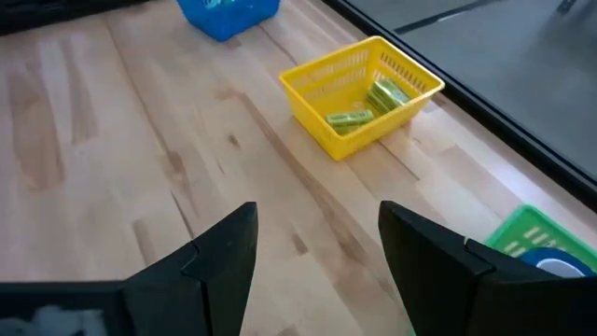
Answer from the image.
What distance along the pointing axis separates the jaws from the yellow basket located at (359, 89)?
321mm
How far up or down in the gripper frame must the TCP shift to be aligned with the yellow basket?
10mm up
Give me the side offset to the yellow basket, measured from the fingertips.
72mm right
